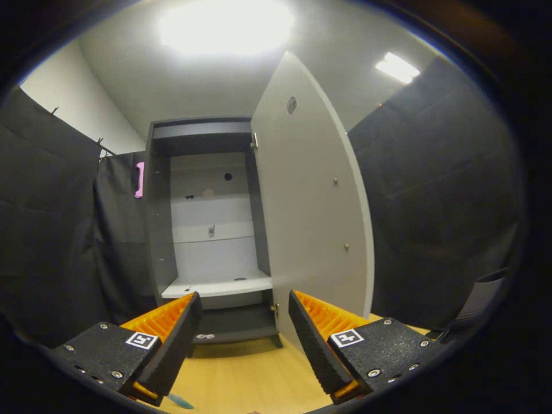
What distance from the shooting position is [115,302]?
61.9 centimetres

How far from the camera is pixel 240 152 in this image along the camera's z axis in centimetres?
88.0

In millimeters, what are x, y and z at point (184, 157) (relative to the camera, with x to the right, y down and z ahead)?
(-422, -276, 784)

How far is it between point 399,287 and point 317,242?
911 mm

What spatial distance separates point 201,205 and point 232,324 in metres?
0.561

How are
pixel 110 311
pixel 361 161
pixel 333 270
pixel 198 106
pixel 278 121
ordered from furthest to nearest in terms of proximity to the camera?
pixel 198 106 → pixel 361 161 → pixel 110 311 → pixel 278 121 → pixel 333 270

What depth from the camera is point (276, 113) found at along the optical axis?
16.02 inches

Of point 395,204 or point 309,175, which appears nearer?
point 309,175

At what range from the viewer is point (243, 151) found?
0.879m

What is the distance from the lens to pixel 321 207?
28.5 cm

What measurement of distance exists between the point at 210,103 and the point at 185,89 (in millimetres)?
421

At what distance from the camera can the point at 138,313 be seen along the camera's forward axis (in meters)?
0.659

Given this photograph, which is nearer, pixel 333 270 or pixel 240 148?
pixel 333 270

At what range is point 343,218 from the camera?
0.237m

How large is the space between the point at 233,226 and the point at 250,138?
41.8 centimetres

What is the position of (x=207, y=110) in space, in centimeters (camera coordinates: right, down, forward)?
(-86.8, -151.8, 211.9)

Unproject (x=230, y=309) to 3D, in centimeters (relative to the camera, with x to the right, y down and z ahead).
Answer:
(-16.8, 47.9, 64.4)

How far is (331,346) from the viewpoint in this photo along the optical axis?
0.212ft

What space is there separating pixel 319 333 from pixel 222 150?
814mm

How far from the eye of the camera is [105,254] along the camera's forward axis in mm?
704

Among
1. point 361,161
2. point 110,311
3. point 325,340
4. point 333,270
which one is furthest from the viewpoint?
point 361,161

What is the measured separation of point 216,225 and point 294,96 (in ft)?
2.048

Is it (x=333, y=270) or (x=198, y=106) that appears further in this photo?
(x=198, y=106)
